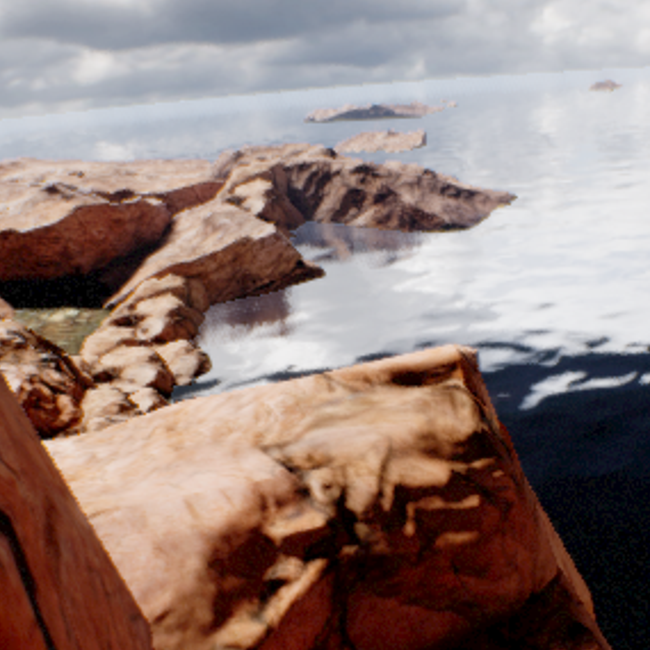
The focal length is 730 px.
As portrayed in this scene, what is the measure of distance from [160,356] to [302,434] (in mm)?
54745

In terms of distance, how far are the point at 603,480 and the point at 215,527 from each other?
40.1m

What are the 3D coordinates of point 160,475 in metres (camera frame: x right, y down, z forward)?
(-3.68, 3.52, 16.66)

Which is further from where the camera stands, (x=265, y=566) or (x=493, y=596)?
(x=493, y=596)

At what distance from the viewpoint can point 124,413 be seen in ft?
186

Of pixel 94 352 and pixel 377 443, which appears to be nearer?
pixel 377 443

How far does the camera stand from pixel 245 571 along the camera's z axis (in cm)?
1395

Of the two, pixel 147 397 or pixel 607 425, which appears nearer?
pixel 607 425

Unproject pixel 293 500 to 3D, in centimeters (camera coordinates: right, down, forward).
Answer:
(-66, 390, 1566)

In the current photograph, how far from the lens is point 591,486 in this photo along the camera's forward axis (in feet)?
155

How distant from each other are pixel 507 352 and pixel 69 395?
3924cm

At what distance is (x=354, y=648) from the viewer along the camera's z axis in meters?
14.7

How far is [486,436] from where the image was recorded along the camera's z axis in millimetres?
19120

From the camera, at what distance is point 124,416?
56606 millimetres

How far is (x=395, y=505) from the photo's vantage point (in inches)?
650

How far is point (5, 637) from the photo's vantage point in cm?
295

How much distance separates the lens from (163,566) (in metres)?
13.6

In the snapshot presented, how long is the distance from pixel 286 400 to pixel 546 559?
8.23 m

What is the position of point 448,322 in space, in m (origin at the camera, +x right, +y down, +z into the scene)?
(13.53, 0.19, 78.52)

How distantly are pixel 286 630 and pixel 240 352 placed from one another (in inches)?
2494

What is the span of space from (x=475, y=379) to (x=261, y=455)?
8637 mm

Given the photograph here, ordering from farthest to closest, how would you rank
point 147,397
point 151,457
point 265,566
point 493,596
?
point 147,397 > point 151,457 > point 493,596 > point 265,566

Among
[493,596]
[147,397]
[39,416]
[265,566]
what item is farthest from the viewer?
[147,397]
